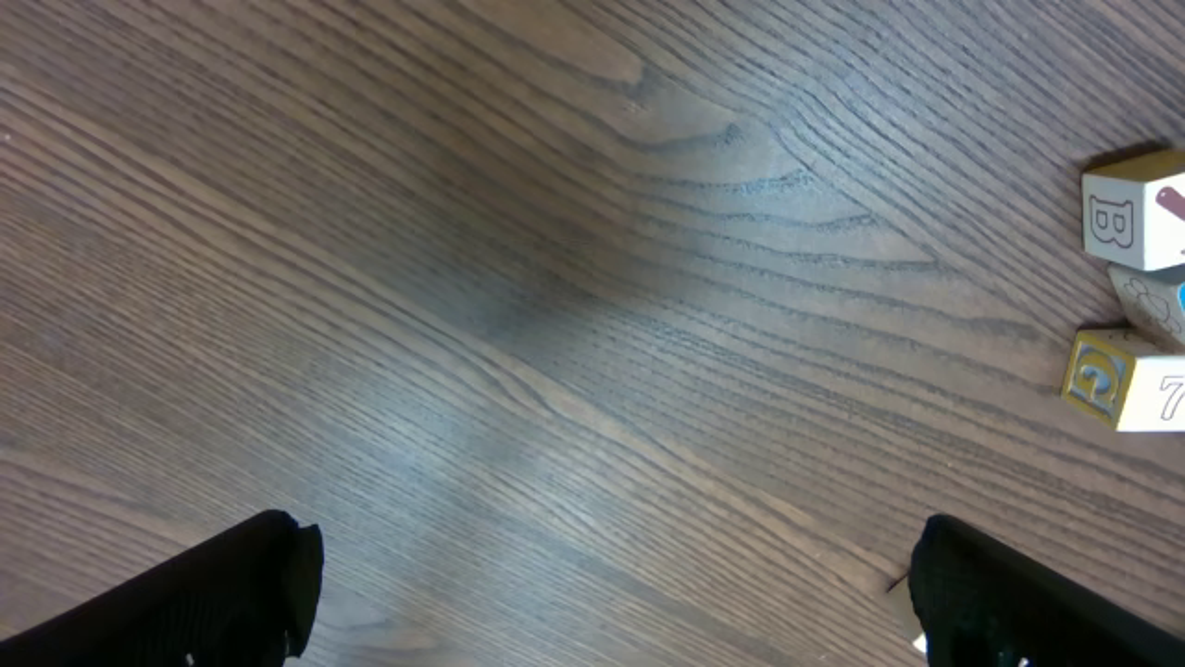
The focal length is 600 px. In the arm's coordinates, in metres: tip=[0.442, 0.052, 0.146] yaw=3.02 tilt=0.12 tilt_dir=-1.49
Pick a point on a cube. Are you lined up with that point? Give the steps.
Cube: pixel (1134, 191)
Spot straight below the gripper: (602, 291)
Gap right in the picture ≈ 0.171 m
Gap up in the picture ≈ 0.044 m
Picture right, in the arm's axes = (cos(yaw), sin(yaw)) = (cos(3.02), sin(3.02)) = (-0.993, 0.121)
Picture up, in the arm's axes = (-sin(yaw), cos(yaw)) = (-0.121, -0.993)
Move = gap right × picture right + gap up × picture up = 0.171 × (-0.993, 0.121) + 0.044 × (-0.121, -0.993) = (-0.175, -0.023) m
New position = tip + move = (0.442, 0.052) + (-0.175, -0.023) = (0.267, 0.029) m
Length of the move = √((-0.175)² + (-0.023)²) = 0.177 m
Lined up (within 0.02 m)? 0.177 ≥ 0.02, so no
